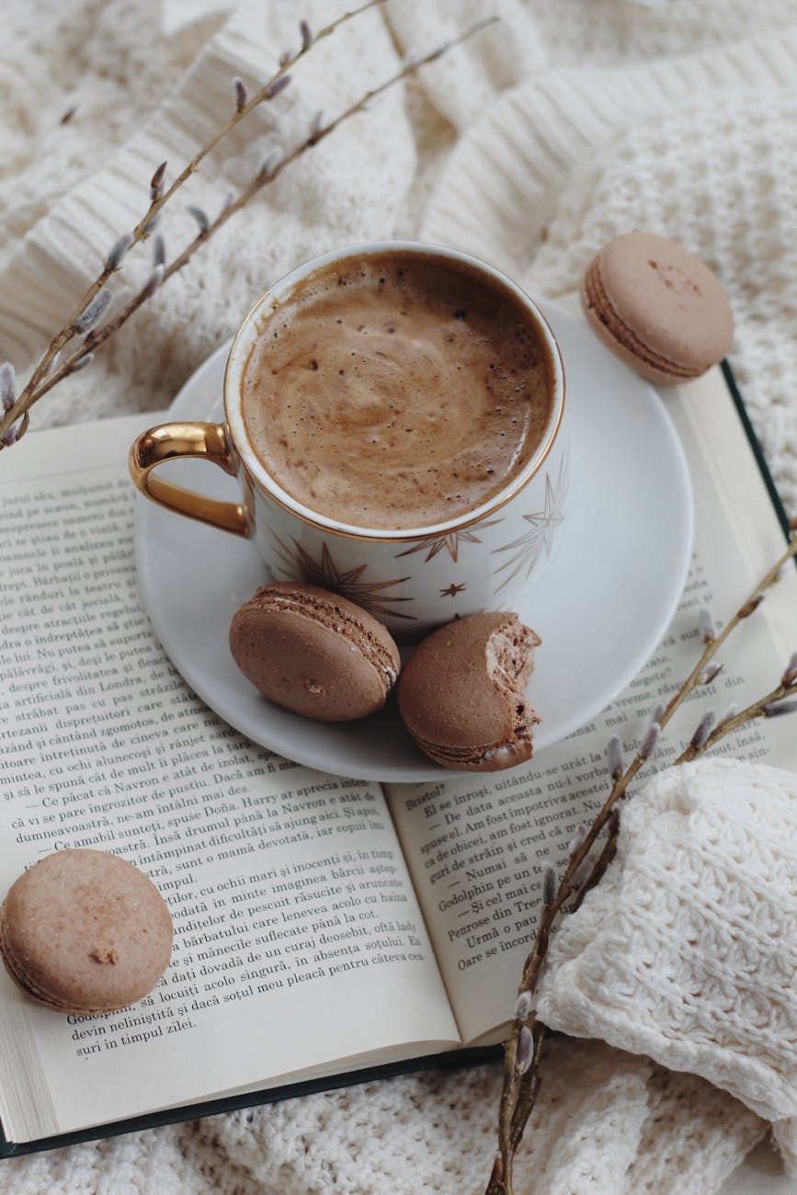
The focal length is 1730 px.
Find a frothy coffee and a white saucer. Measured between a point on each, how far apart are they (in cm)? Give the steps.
Frothy coffee: pixel (397, 391), depth ~ 44.9 cm
White saucer: pixel (565, 604), depth ~ 48.4 cm
Gap across the image ~ 7.3 cm
Depth gap = 48.4 - 44.9 = 3.5 cm
Distance = sqrt(gap across the image**2 + depth gap**2) = sqrt(7.3**2 + 3.5**2) = 8.1 cm
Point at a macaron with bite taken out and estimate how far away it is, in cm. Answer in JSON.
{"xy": [472, 693], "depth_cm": 44.3}
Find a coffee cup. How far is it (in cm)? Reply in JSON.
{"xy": [389, 435], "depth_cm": 44.4}
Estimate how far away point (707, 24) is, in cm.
60.1
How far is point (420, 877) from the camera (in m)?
0.478
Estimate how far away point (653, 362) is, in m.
0.499
